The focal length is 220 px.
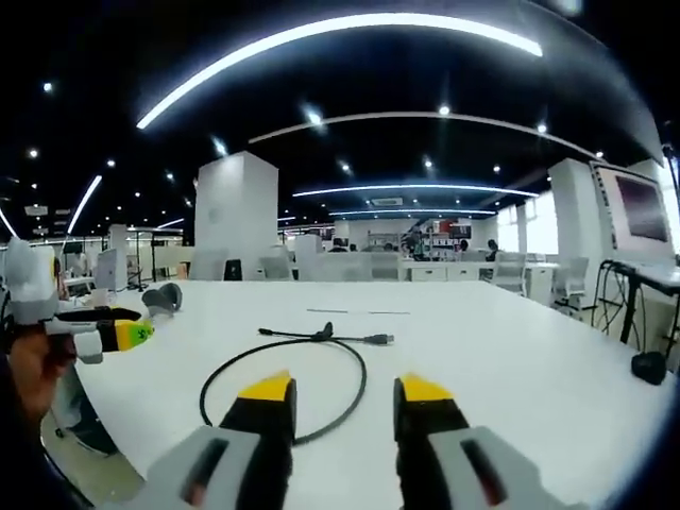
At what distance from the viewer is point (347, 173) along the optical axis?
179.53 inches

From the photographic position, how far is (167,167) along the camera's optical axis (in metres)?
2.74

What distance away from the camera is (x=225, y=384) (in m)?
0.23

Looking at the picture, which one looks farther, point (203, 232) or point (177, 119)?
point (203, 232)

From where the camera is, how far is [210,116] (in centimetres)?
195.8

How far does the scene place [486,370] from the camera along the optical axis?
0.23 metres

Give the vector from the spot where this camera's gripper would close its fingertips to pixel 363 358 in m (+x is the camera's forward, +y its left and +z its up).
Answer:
(0.191, -0.021, -0.077)

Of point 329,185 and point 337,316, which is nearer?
point 337,316

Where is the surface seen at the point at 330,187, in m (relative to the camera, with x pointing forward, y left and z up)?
(5.069, 0.267, 1.981)

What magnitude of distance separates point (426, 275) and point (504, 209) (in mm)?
5122

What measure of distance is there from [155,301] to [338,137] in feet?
11.56

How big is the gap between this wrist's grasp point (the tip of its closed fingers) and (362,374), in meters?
0.15

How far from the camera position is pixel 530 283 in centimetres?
198.0

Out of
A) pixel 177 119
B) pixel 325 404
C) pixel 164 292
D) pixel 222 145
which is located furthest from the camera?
pixel 222 145

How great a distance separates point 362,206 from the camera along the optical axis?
5244 millimetres

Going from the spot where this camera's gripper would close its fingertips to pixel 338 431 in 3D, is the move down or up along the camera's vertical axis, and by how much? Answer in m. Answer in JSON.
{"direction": "down", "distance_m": 0.090}

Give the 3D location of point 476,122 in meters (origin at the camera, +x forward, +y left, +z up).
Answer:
(2.271, -1.938, 2.140)

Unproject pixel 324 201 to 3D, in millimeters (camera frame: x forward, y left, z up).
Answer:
(5317, 432, 1708)

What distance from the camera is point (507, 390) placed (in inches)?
7.07

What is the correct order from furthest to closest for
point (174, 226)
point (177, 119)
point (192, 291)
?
point (174, 226) > point (177, 119) > point (192, 291)

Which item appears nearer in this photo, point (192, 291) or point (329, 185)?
point (192, 291)

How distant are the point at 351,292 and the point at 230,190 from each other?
107.54 inches

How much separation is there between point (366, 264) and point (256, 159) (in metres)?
2.70

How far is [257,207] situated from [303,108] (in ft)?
5.17

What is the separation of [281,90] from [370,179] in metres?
3.27

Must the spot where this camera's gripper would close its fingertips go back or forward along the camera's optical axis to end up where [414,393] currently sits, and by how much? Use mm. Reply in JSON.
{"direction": "back", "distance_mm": 41}

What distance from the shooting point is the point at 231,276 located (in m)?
2.60
